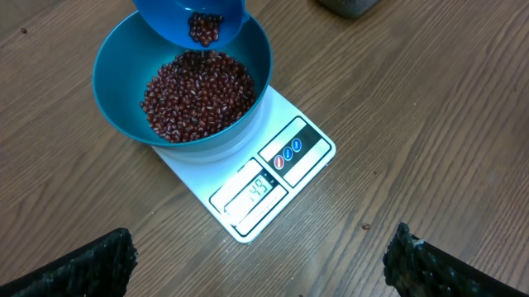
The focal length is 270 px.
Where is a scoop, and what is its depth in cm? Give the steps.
Pixel: (166, 13)
Endpoints: (149, 25), (242, 25)
Size in pixels = 242 - 149 = 93 px
Actual size ≈ 9.3 cm
Depth = focal length · actual size / size in pixels = 270 · 9.3 / 93 = 27.0 cm
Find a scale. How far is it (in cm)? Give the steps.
Pixel: (246, 176)
Endpoints: (198, 197), (292, 104)
Size in pixels = √((292 - 198)² + (197 - 104)²) = 132 px
Actual size ≈ 15.0 cm
Depth = focal length · actual size / size in pixels = 270 · 15.0 / 132 = 30.7 cm
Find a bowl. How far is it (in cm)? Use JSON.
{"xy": [136, 50], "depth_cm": 28.9}
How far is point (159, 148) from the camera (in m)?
0.294
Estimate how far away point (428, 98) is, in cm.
34.3
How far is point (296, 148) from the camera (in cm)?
30.4
